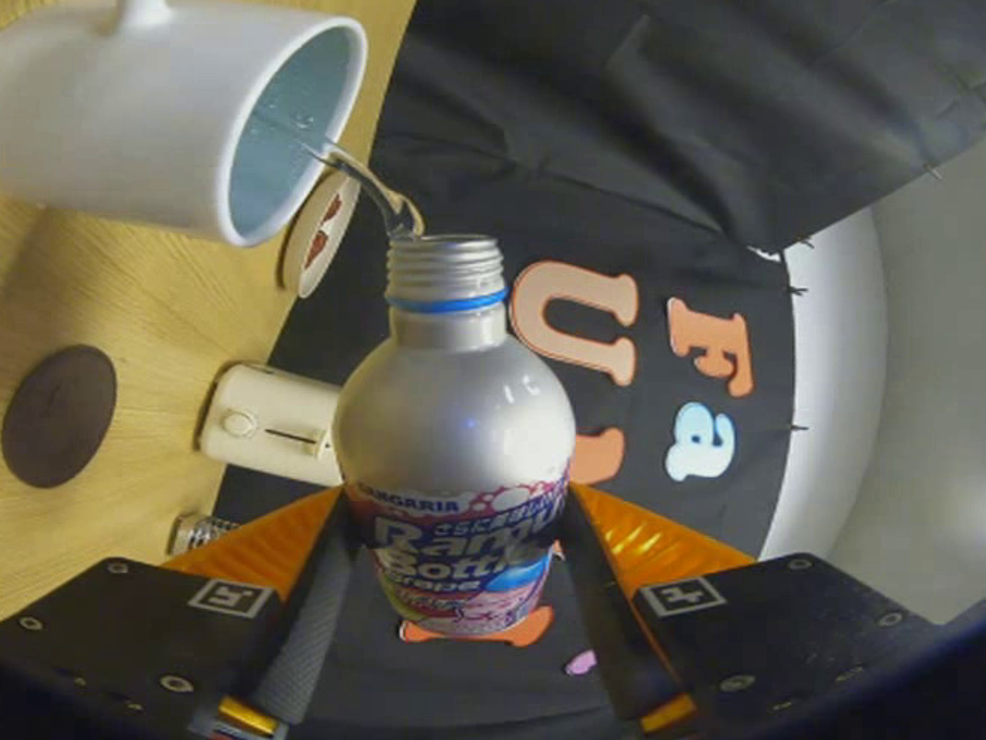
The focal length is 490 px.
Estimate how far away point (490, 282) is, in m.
0.108
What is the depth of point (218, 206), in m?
0.070
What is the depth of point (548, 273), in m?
0.967
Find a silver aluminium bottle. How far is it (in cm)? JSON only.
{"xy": [455, 427], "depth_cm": 10.3}
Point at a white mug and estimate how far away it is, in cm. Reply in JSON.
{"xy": [130, 106], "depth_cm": 5.8}
